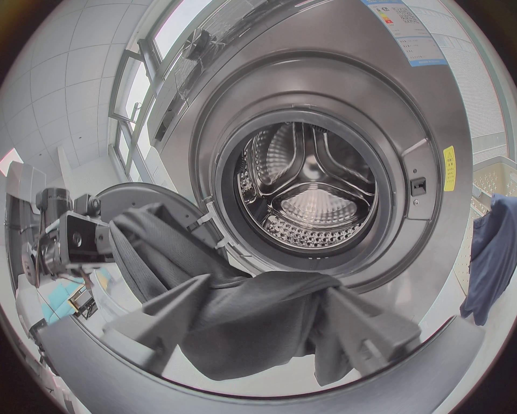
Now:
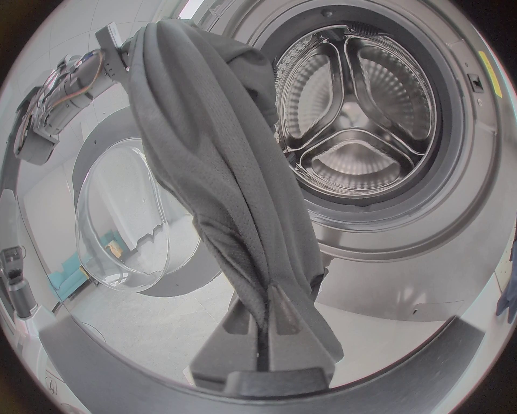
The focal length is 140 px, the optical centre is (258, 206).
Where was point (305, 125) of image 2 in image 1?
[275, 174]
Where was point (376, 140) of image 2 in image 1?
[335, 188]
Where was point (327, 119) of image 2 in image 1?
[293, 170]
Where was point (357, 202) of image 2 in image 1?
[313, 255]
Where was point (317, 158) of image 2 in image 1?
[286, 201]
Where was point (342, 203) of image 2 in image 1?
[302, 256]
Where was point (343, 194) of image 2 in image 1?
[303, 247]
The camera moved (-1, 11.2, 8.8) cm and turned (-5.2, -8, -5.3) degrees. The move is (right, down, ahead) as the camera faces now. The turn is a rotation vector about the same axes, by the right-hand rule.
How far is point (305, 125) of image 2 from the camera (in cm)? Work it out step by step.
Same point in image 1: (275, 174)
Lens distortion: too large to triangulate
Estimated depth ≈ 42.0 cm
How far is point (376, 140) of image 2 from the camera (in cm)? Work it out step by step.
Same point in image 1: (335, 188)
Lens distortion: too large to triangulate
Estimated depth ≈ 29.7 cm
